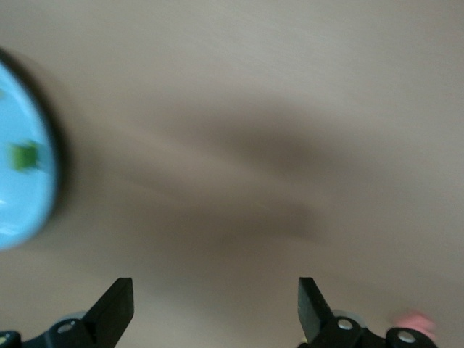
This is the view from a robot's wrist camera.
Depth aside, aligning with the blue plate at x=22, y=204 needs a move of seven inches to the left and one inch up.
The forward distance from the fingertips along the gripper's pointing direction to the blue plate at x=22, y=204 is four inches.
